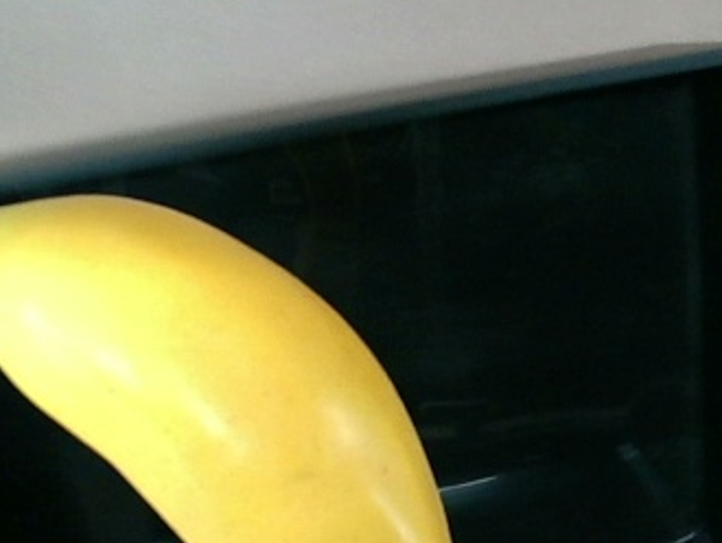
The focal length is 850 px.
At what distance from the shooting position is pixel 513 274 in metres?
0.326

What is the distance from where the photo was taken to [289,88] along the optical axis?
0.302 m

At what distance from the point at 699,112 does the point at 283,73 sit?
15.0 centimetres

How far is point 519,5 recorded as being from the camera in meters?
0.297

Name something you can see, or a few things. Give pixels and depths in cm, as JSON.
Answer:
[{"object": "banana", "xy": [281, 489], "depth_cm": 10.4}]

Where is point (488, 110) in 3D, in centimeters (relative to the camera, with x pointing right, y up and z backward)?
(4.6, 5.7, -30.7)

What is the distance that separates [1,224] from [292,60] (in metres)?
0.196

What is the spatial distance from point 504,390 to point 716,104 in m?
0.135

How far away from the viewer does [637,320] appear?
335 mm

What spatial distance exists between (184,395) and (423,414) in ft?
0.823

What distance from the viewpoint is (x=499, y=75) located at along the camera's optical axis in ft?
0.997

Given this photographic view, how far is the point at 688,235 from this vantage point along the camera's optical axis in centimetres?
32.5

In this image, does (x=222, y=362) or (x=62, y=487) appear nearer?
(x=222, y=362)

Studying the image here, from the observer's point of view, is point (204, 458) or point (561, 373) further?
point (561, 373)

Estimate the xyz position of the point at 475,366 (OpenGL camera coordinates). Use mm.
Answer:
(47, -39, -338)

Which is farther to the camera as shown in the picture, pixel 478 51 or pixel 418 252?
pixel 418 252

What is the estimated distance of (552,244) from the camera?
12.72 inches

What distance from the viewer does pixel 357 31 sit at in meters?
0.297
